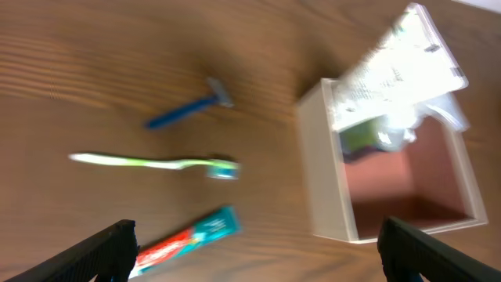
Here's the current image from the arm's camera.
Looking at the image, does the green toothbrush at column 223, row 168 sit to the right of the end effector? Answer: no
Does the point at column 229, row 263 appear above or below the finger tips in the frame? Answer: below
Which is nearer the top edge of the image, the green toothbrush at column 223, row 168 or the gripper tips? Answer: the green toothbrush at column 223, row 168
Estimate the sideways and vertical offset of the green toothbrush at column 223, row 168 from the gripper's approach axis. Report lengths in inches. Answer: 1.4 inches to the left, 4.2 inches down
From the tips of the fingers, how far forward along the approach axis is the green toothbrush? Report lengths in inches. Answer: 8.3 inches
